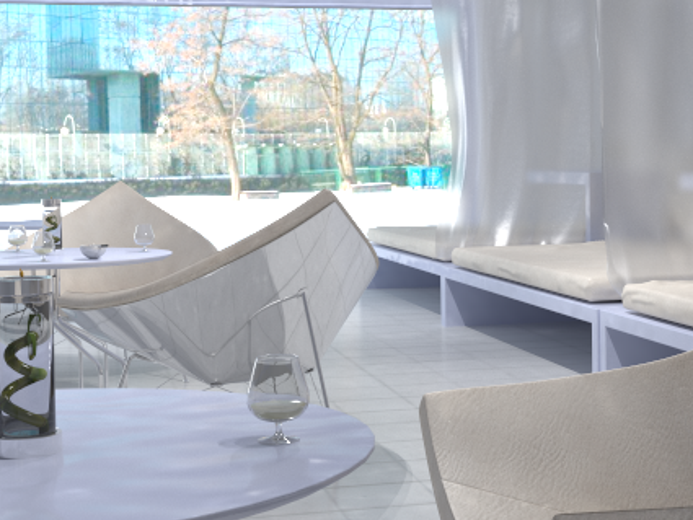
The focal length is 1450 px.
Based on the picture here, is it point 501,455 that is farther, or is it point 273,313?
point 273,313

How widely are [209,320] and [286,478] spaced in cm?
260

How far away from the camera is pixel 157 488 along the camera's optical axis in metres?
1.39

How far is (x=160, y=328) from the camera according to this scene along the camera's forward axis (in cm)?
400

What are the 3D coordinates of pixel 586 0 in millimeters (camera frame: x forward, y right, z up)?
(7192, 1209, 1310)

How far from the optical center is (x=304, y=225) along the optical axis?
3933mm

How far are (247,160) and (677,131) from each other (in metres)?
6.83

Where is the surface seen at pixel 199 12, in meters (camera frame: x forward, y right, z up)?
(11.43, -1.14, 1.95)

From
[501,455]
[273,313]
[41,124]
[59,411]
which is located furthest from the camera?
[41,124]

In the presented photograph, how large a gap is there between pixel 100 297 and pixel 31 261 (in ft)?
2.09

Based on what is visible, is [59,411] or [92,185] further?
[92,185]

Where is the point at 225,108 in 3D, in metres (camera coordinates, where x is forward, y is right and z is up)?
(11.51, -0.94, 1.20)

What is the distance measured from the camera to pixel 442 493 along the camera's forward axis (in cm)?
214

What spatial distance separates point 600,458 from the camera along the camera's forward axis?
2.22 m

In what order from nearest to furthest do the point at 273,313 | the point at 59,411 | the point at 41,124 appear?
the point at 59,411 → the point at 273,313 → the point at 41,124

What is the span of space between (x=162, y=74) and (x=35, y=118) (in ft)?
3.32

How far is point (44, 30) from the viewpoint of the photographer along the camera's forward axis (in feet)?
36.8

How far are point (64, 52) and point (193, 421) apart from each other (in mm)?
9896

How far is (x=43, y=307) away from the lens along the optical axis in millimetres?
1552

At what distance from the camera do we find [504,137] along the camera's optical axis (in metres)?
7.21

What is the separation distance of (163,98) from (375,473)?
311 inches

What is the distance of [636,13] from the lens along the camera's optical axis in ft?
16.3
